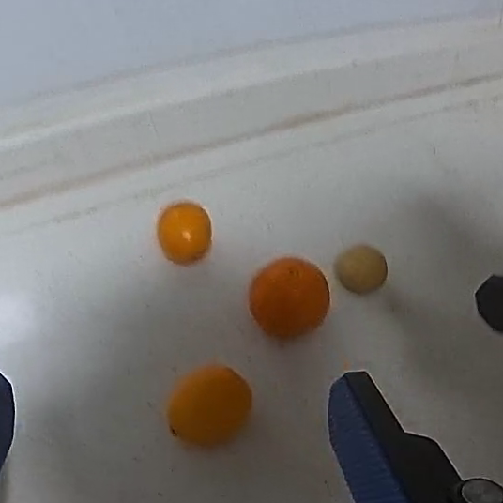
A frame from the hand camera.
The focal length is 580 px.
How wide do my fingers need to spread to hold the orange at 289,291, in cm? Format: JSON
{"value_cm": 4.0}
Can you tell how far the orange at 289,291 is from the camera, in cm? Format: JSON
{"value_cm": 26.8}
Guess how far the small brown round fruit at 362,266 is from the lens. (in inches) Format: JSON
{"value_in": 11.4}
